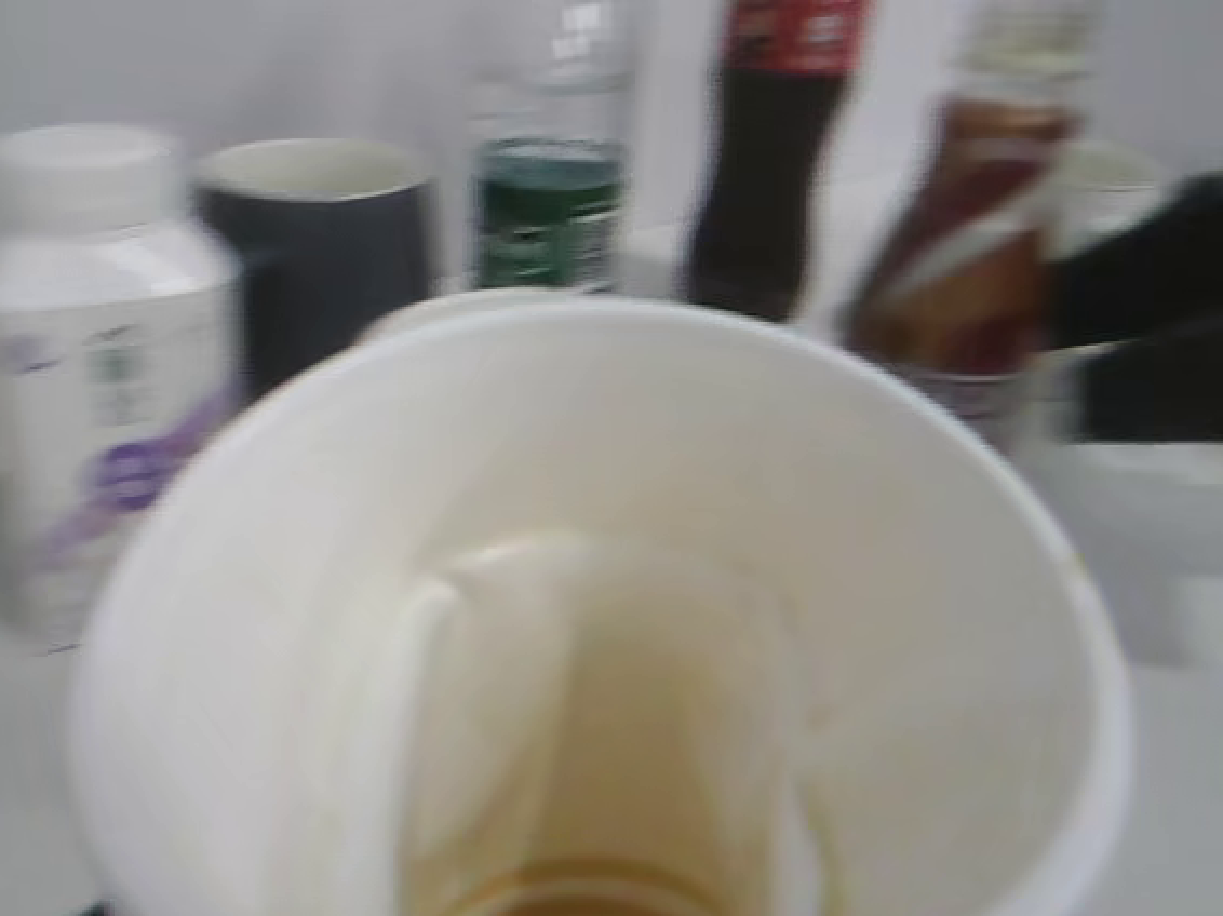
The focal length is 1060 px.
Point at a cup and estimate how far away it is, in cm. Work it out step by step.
Pixel: (323, 217)
Endpoints: (246, 272), (425, 225)
Span in the image = √((425 - 246)² + (272 - 225)²) = 185 px
Actual span ≈ 6.5 cm
Depth = focal length × actual span / span in the image = 1060 × 6.5 / 185 = 37.2 cm
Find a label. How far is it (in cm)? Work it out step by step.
Pixel: (794, 37)
Endpoints: (729, 37), (861, 37)
Span in the image = 861 - 729 = 132 px
Actual span ≈ 4.8 cm
Depth = focal length × actual span / span in the image = 1060 × 4.8 / 132 = 38.5 cm
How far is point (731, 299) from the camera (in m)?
0.472
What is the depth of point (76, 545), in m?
0.264
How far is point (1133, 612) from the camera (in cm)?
30.6
